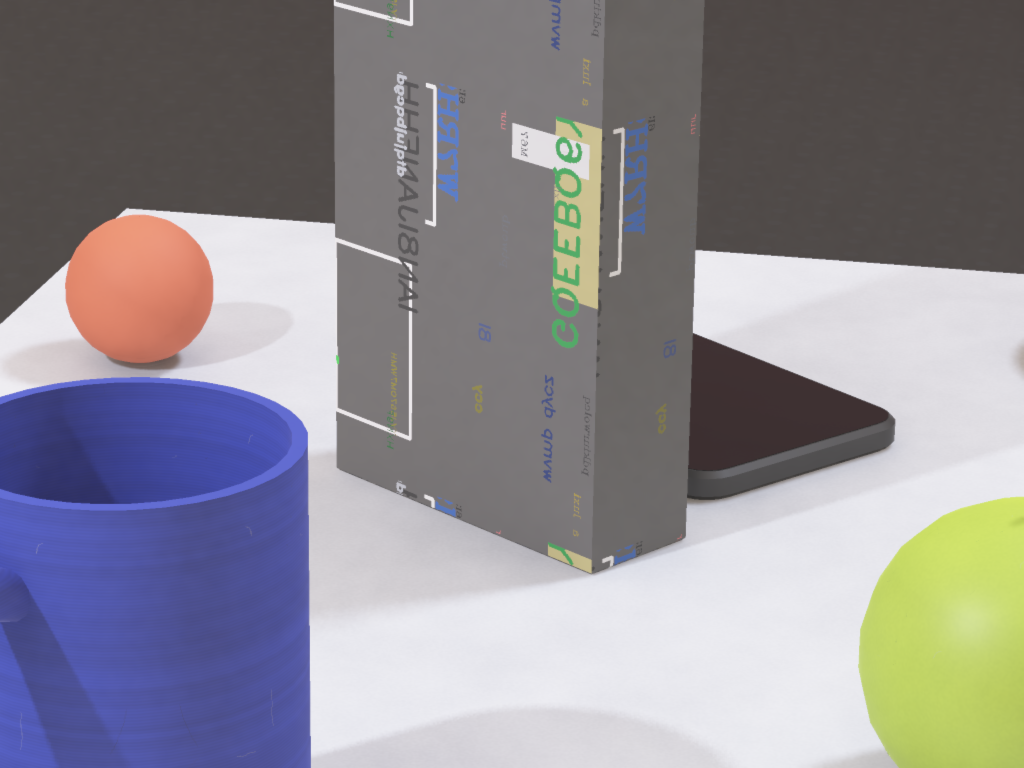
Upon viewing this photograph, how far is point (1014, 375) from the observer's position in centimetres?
92.6

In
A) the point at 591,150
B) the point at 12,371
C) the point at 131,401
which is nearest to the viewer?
the point at 131,401

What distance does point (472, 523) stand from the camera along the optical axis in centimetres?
81.3

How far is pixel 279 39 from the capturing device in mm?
3887

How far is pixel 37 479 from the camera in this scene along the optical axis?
628 mm

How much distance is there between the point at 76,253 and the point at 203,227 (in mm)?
140

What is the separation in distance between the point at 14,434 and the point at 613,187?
18.8 centimetres

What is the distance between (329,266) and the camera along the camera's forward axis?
1.013 metres

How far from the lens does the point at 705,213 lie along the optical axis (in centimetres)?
322.9

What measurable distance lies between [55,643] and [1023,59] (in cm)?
336.9

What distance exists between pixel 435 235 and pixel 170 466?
178 mm

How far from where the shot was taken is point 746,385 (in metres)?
0.890

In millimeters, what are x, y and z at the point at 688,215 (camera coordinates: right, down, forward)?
(43, -41, 775)

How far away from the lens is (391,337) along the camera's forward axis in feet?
2.687

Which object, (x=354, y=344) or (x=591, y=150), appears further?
(x=354, y=344)

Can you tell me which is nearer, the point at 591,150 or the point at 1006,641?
the point at 1006,641

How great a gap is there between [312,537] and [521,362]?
0.072 meters

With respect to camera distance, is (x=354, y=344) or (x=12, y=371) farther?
(x=12, y=371)

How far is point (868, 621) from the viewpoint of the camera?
66.1 cm

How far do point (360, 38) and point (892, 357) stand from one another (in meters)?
0.219

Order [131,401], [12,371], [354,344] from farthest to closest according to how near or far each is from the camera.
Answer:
[12,371]
[354,344]
[131,401]

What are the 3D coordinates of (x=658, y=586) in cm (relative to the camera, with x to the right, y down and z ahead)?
(3.6, 4.9, 77.9)

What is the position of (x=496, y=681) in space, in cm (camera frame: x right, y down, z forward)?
(-0.4, 6.8, 72.7)
